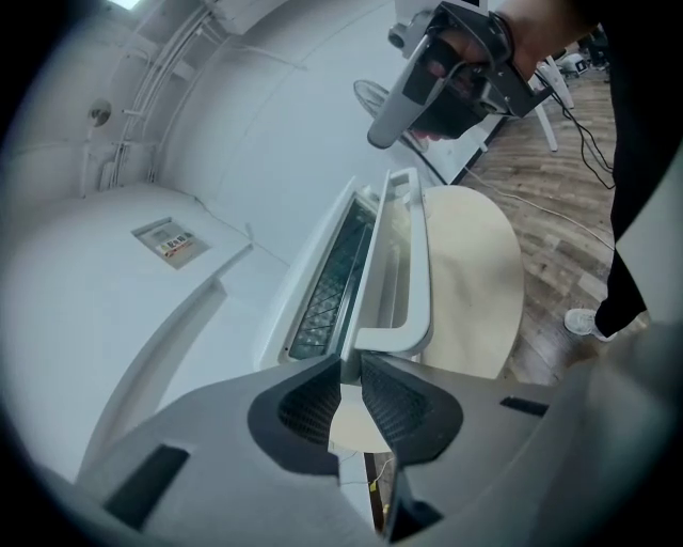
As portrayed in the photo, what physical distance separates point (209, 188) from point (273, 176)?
0.770m

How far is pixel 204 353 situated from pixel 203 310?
31.4 cm

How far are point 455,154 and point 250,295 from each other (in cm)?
253.9

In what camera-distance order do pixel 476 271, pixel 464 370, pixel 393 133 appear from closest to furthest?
pixel 393 133, pixel 464 370, pixel 476 271

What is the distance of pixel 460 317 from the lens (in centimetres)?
25.8

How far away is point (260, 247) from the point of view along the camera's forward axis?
171.3 cm

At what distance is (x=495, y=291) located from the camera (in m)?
0.221

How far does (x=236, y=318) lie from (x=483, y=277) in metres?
1.357

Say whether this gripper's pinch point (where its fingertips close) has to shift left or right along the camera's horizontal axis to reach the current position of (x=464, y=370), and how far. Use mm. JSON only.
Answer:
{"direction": "right", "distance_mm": 182}

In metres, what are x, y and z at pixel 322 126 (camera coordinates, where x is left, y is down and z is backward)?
(0.220, -1.389, -1.208)

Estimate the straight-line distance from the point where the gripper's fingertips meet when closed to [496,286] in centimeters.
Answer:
28.1

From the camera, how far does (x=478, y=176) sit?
1297 mm

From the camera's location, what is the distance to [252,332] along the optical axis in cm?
104.2

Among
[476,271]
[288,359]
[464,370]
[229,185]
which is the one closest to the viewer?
[288,359]

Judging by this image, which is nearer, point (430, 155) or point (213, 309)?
point (213, 309)

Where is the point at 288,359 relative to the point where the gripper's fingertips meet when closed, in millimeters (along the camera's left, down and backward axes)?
(67, 35, -40)

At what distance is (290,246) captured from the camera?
5.728 feet

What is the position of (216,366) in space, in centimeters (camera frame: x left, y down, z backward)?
(74.7, 53.8, -70.3)

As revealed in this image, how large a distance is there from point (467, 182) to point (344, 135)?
1423mm

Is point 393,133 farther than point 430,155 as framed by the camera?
No

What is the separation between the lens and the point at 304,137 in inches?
49.02

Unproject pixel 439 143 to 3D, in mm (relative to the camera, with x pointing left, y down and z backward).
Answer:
(-1007, -1407, -1325)

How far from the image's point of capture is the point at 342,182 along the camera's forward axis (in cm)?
149.0

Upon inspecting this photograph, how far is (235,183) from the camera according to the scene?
53.66 inches

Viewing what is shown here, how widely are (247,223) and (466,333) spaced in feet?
6.470

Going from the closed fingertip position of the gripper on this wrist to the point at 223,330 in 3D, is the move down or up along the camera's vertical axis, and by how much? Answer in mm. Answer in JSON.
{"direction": "down", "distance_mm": 330}
